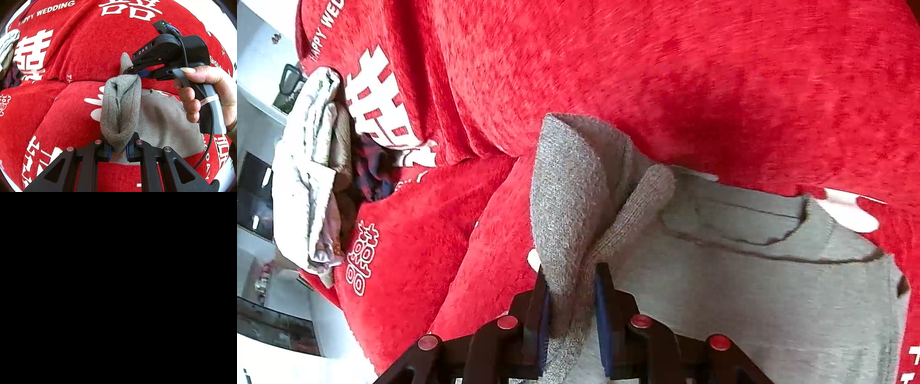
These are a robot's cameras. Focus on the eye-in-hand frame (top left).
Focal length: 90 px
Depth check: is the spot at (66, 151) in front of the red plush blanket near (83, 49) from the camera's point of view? Yes
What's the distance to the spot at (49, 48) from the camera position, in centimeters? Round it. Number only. 26
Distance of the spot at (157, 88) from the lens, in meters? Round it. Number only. 0.40
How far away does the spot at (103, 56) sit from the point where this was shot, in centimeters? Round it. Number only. 30
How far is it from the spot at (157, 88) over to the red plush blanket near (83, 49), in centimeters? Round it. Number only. 36
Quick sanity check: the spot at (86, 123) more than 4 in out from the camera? Yes
